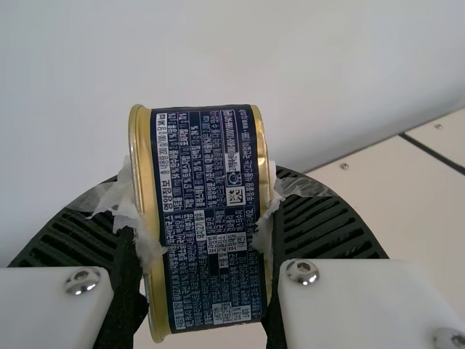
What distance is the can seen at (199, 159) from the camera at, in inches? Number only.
3.9

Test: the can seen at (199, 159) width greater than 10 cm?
no

